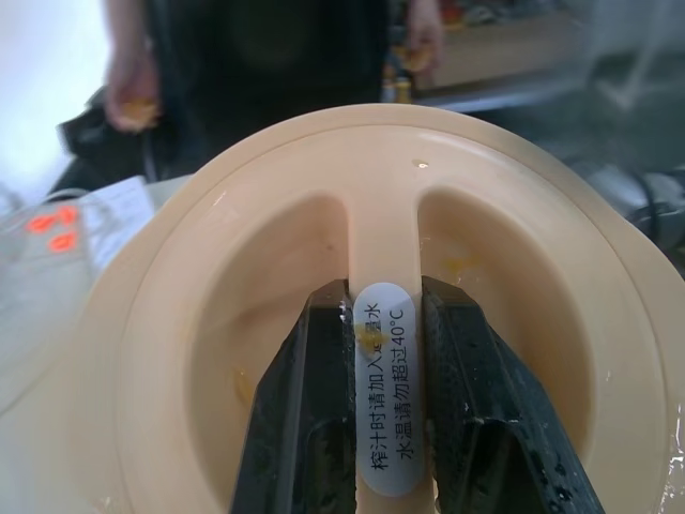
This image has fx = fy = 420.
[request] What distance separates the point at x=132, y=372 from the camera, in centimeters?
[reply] Somewhere near 9.6 cm.
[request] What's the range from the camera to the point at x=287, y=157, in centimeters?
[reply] Approximately 11.4 cm.
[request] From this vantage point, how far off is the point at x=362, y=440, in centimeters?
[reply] About 7.4 cm from the camera.
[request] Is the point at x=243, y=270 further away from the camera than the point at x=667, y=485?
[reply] Yes.
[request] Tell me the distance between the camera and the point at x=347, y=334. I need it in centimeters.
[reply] Roughly 6.9 cm.
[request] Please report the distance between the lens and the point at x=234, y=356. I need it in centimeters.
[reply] It's 10.6 cm away.
